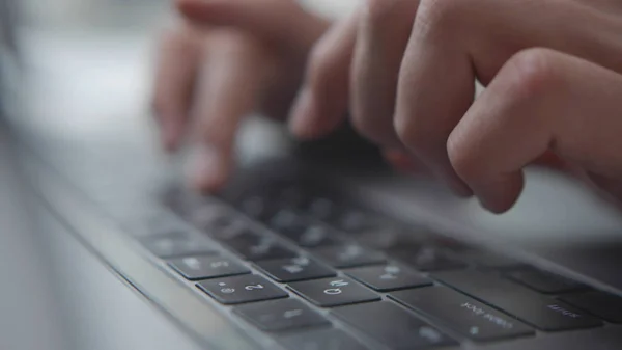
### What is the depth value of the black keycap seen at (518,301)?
242 millimetres

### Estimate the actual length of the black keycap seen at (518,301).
36 millimetres

